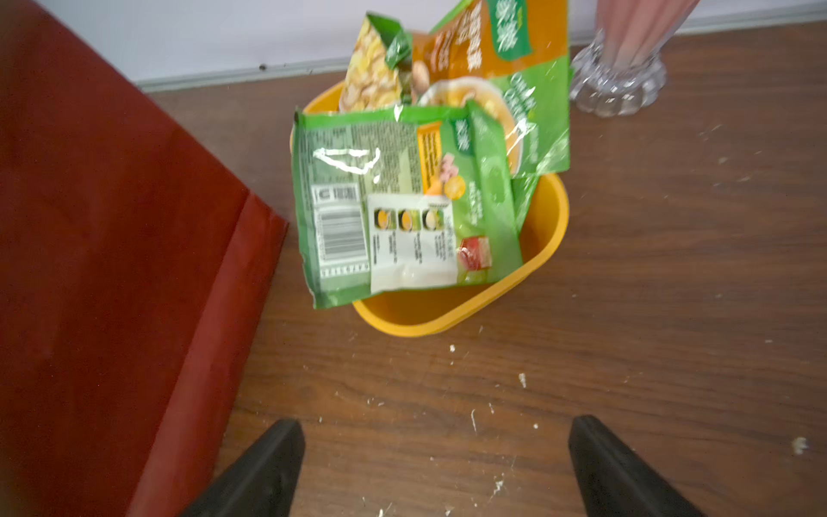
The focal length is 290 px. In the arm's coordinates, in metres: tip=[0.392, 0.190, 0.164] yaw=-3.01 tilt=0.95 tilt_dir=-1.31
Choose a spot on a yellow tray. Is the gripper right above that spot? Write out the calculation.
Yellow tray: pixel (550, 214)
Where the gripper would land: (456, 421)
Offset right in the picture ~ 0.081 m
Offset up in the picture ~ 0.127 m
Picture right, in the arm's axes = (cos(yaw), sin(yaw)) = (cos(-3.01), sin(-3.01)) = (-0.991, -0.131)
Picture up, in the arm's axes = (-sin(yaw), cos(yaw)) = (0.131, -0.991)
Move = offset right * picture right + offset up * picture up = 0.081 * (-0.991, -0.131) + 0.127 * (0.131, -0.991) = (-0.064, -0.136) m
Goal = tip + move = (0.392, 0.190) + (-0.064, -0.136) = (0.328, 0.054) m
Distance to move = sqrt((-0.064)**2 + (-0.136)**2) = 0.150 m
Lined up (within 0.02 m)? 0.150 >= 0.02, so no
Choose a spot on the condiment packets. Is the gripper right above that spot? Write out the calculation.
Condiment packets: pixel (403, 200)
Where the gripper would land: (456, 421)
Offset right in the picture ~ -0.024 m
Offset up in the picture ~ 0.130 m
Picture right, in the arm's axes = (cos(yaw), sin(yaw)) = (cos(-3.01), sin(-3.01)) = (-0.991, -0.131)
Picture up, in the arm's axes = (-sin(yaw), cos(yaw)) = (0.131, -0.991)
Move = offset right * picture right + offset up * picture up = -0.024 * (-0.991, -0.131) + 0.130 * (0.131, -0.991) = (0.041, -0.126) m
Goal = tip + move = (0.392, 0.190) + (0.041, -0.126) = (0.433, 0.064) m
Distance to move = sqrt(0.041**2 + (-0.126)**2) = 0.133 m
Lined up (within 0.02 m)? 0.133 >= 0.02, so no
